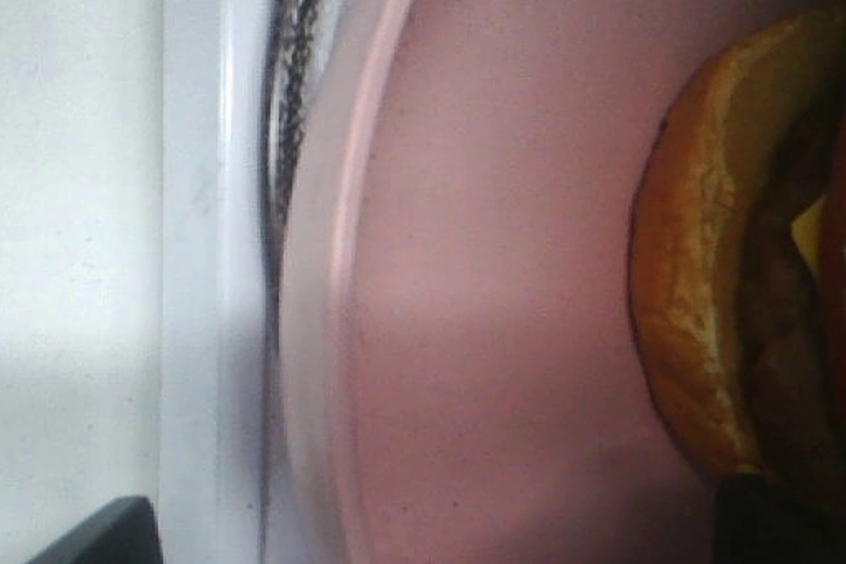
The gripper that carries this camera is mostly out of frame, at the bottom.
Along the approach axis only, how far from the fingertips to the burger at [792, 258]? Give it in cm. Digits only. 3.4
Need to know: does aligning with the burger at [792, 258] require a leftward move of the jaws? Nope
